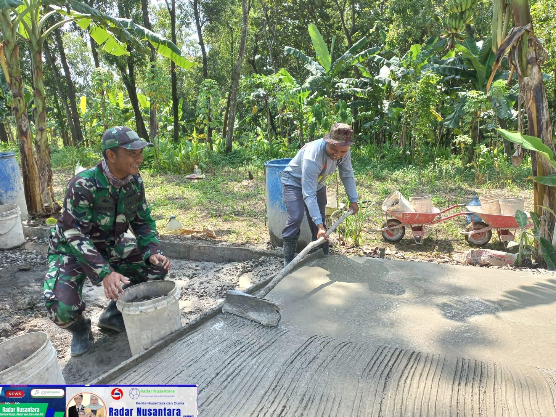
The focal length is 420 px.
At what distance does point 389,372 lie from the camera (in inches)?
88.1

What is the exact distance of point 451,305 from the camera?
3046 millimetres

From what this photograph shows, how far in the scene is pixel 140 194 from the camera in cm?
304

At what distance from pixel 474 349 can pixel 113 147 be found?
251 cm

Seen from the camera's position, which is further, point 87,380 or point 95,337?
point 95,337

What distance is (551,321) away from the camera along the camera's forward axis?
2732 mm

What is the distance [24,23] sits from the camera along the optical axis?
5.96 meters

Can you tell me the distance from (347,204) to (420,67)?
596 cm

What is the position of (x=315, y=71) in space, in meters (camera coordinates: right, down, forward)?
(1.01, -3.67, 11.12)

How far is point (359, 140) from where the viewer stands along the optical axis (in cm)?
1314

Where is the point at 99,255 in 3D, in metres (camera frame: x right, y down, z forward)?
(-1.12, 0.30, 2.62)

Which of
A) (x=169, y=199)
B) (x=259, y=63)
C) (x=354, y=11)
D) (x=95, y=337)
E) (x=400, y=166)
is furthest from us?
(x=259, y=63)

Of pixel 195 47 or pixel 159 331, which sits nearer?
pixel 159 331

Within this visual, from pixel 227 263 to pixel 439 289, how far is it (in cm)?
229

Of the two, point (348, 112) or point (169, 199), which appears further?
point (348, 112)

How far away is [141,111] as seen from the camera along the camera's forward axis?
56.6 feet

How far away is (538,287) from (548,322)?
664 millimetres

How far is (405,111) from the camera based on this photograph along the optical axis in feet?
29.2

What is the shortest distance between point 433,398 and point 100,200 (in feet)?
7.56

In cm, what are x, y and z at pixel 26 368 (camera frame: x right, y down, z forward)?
(-116, 74, 192)

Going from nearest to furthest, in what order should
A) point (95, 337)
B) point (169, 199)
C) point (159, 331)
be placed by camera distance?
point (159, 331) → point (95, 337) → point (169, 199)

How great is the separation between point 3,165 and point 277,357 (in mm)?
5179

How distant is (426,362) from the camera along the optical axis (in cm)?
232
